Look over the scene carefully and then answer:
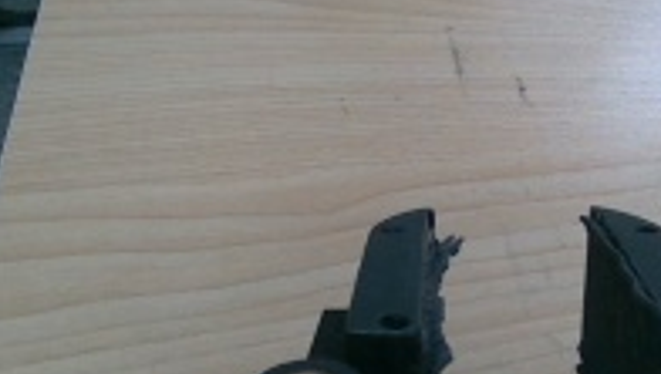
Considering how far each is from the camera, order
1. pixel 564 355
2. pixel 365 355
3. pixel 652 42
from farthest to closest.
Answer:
pixel 652 42 > pixel 564 355 > pixel 365 355

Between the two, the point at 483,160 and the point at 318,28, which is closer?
the point at 483,160

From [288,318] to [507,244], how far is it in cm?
6.6

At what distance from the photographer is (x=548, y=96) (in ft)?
0.82

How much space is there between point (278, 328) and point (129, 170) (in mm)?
73

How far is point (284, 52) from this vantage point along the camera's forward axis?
267 millimetres

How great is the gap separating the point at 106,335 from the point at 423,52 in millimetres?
146

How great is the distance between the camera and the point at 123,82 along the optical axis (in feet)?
0.84

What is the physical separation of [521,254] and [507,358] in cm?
3.5

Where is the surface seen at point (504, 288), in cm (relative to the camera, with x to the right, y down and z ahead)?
(4.8, 2.8, 19.5)

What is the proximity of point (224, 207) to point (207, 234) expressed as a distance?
0.034 feet

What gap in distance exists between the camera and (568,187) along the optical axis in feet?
0.72

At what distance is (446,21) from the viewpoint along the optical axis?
279 millimetres

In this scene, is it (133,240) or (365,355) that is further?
(133,240)

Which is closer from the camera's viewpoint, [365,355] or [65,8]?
[365,355]

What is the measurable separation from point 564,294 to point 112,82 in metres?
0.16

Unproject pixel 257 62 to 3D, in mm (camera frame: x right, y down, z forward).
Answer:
(-24, -43, 263)

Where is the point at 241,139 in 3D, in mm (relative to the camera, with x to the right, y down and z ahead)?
(-27, -15, 237)

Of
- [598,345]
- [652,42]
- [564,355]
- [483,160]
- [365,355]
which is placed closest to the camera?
[365,355]

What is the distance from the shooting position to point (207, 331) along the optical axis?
18.9 cm

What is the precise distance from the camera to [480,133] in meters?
0.24

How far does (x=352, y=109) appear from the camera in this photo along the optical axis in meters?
0.25

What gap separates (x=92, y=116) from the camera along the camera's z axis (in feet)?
0.81
